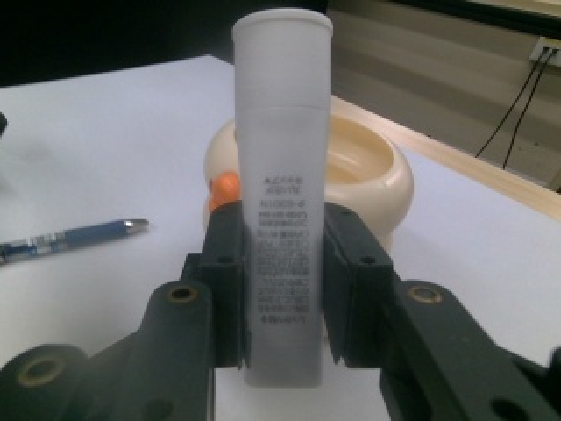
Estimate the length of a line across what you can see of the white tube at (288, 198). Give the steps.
True size: about 1.9 cm
Opposite edges: (242, 198), (323, 198)
Apparent size = 323 - 242 = 81 px
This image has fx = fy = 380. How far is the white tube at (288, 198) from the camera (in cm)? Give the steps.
Depth = focal length * true size / apparent size = 380 * 1.9 / 81 = 8.9 cm
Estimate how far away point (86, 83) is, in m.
0.47
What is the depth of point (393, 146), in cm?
18.7
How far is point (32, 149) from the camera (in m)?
0.34
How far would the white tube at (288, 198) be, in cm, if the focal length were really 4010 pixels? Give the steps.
Depth = focal length * true size / apparent size = 4010 * 1.9 / 81 = 94.1 cm
